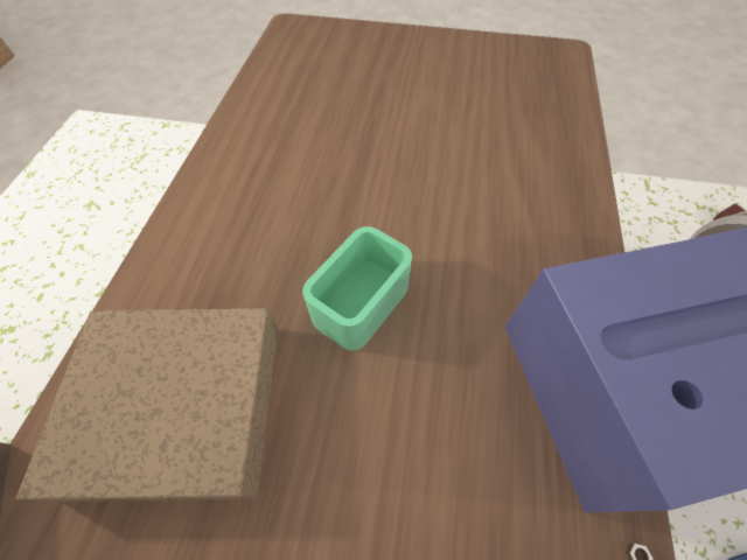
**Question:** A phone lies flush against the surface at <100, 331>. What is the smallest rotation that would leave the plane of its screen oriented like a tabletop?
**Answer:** 0°

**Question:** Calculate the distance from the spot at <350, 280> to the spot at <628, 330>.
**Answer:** 0.173 m

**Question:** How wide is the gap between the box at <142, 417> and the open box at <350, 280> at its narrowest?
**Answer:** 0.024 m

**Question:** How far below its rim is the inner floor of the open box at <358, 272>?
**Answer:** 0.035 m

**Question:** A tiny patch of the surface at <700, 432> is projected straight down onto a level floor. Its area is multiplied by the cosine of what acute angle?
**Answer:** 0°

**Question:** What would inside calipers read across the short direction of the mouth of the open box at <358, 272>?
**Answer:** 0.035 m

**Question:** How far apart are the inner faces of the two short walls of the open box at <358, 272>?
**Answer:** 0.061 m

